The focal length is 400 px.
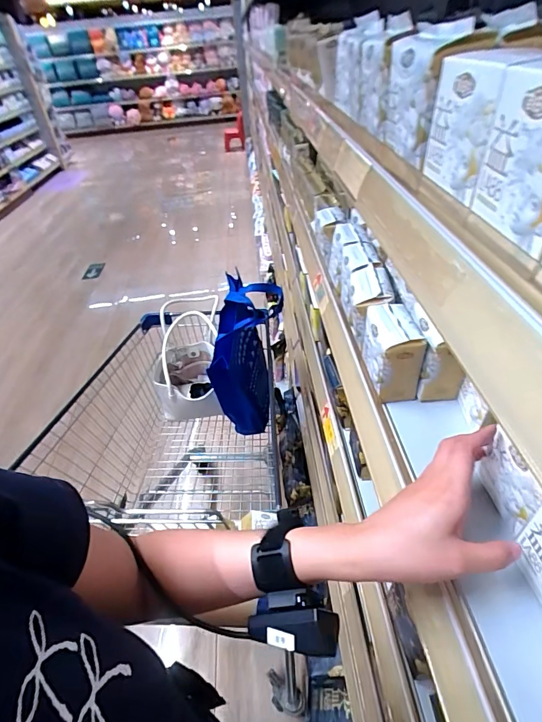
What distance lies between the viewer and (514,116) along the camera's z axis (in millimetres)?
197

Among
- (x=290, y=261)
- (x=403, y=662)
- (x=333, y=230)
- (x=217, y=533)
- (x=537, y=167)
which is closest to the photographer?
(x=537, y=167)

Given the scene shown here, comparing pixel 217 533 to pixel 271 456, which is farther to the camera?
pixel 271 456

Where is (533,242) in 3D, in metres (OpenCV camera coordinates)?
(0.125, -0.057, 0.190)

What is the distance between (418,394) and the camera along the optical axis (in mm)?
462

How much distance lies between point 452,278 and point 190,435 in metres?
1.145

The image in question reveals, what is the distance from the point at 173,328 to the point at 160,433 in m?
0.340

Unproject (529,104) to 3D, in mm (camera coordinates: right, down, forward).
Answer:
(121, -120, 186)

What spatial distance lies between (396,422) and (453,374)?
0.085 m

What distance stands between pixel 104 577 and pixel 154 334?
99.9 cm

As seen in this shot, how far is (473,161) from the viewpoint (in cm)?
23.2

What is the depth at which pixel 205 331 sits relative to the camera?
1.242 metres

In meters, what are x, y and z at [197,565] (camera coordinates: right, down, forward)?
(-0.063, 0.176, 0.341)

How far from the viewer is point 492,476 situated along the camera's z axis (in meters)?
0.359

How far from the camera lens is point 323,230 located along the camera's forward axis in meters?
0.675

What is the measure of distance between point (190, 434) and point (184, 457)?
88 mm

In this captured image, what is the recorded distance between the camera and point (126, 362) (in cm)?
110.1

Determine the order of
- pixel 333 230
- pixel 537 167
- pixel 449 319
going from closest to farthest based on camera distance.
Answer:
pixel 537 167, pixel 449 319, pixel 333 230

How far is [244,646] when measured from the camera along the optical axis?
123.0 cm

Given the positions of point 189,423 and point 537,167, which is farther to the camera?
point 189,423

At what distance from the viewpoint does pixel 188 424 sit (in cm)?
129.0

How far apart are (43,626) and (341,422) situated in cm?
60.1

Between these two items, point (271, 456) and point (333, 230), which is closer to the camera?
point (333, 230)
